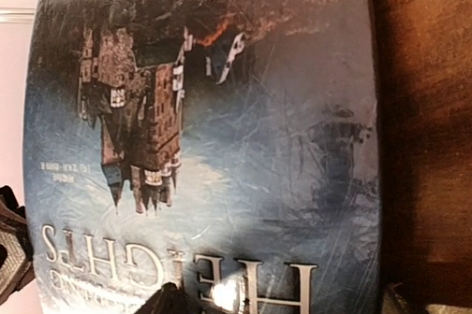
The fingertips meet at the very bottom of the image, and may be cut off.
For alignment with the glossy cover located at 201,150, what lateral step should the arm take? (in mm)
From here, 23 millimetres left.
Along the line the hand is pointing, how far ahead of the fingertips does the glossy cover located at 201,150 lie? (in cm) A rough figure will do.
2 centimetres forward.
